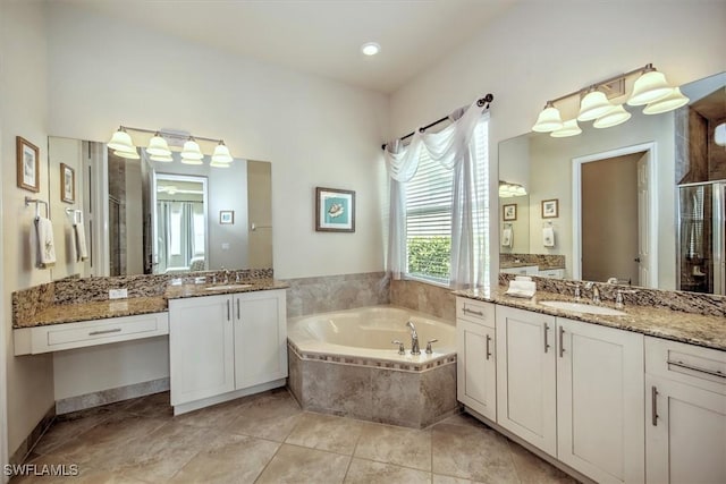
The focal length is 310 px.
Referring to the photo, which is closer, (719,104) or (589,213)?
(719,104)

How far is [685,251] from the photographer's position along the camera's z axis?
157cm

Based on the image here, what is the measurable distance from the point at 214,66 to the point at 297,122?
842 millimetres

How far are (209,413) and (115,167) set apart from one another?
202 centimetres

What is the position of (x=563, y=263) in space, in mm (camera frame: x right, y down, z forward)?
(1346, 145, 2090)

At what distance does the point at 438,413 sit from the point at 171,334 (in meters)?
1.93

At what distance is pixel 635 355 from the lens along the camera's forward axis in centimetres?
134

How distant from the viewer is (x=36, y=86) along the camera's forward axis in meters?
2.03

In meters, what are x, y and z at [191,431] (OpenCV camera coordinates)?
(-1.15, 1.26, 2.07)

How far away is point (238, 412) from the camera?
230 centimetres

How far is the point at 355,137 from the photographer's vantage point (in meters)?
3.48

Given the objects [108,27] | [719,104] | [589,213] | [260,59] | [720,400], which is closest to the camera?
[720,400]

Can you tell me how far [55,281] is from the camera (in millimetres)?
2191

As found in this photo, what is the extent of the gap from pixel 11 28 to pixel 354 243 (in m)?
2.83

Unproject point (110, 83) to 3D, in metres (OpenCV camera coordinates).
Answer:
(-1.94, -1.22, 2.39)

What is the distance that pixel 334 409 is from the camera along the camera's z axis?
2234 millimetres

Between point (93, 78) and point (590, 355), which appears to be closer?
point (590, 355)

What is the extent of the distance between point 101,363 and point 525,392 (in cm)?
303

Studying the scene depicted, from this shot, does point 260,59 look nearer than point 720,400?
No

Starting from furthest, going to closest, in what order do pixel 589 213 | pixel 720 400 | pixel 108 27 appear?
pixel 108 27
pixel 589 213
pixel 720 400

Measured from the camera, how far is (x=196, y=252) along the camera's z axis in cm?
275

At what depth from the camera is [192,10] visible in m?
2.31

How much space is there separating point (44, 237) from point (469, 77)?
3290mm
